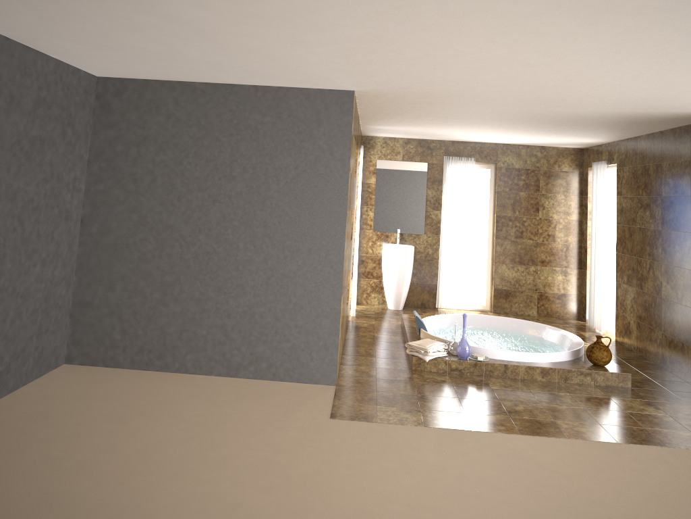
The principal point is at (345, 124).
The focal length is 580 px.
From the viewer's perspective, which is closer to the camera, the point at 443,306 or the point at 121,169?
the point at 121,169

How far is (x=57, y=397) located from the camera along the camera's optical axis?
422 centimetres

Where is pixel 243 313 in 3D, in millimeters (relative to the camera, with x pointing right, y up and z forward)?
(-864, -1598, 4963)

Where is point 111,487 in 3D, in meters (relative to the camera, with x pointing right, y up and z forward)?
(-1.22, -1.88, 3.03)

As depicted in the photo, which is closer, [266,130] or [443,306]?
[266,130]

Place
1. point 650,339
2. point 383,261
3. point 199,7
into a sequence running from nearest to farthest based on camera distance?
point 199,7
point 650,339
point 383,261

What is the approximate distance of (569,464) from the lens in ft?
12.0

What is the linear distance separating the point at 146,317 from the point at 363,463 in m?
2.38

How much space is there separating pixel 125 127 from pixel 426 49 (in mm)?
2981

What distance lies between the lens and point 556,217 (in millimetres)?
8662

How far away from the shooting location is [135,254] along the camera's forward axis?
507cm

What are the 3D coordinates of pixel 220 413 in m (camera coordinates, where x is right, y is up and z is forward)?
(-0.88, -2.03, 4.12)

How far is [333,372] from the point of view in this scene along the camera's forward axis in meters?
4.87

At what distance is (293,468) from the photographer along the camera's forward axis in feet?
11.0

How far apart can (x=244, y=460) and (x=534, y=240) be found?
6224mm

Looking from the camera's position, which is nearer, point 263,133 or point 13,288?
point 13,288

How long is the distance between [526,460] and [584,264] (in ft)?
17.5

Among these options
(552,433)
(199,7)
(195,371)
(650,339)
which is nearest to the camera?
(199,7)

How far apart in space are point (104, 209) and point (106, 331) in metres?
1.04

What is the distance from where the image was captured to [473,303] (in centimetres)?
946

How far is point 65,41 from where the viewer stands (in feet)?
13.1

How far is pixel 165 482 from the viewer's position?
312 cm

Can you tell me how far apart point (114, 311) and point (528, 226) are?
595 centimetres
